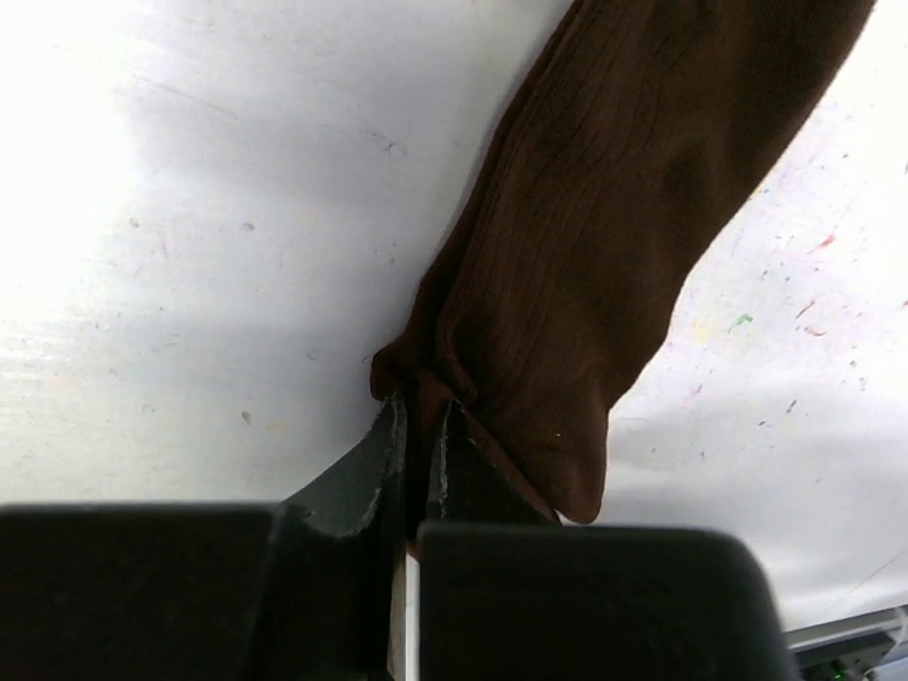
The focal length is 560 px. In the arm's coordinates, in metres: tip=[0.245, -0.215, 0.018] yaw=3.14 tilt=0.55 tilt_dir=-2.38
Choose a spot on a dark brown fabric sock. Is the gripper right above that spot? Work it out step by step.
Dark brown fabric sock: at (654, 112)
Where the gripper would land: (413, 385)
Offset right in the image ≈ 0.063 m
Offset up in the image ≈ 0.071 m
Image right, in the arm's axes = (cos(yaw), sin(yaw)) = (cos(3.14), sin(3.14)) = (-1.000, 0.002)
Image up, in the arm's axes = (-sin(yaw), cos(yaw)) = (-0.002, -1.000)
Move = offset right × image right + offset up × image up = 0.063 × (-1.000, 0.002) + 0.071 × (-0.002, -1.000) = (-0.063, -0.071) m
Goal = tip + move = (0.245, -0.215) + (-0.063, -0.071) = (0.182, -0.286) m
Distance to move = √((-0.063)² + (-0.071)²) = 0.095 m
Lined up (within 0.02 m)? 0.095 ≥ 0.02, so no
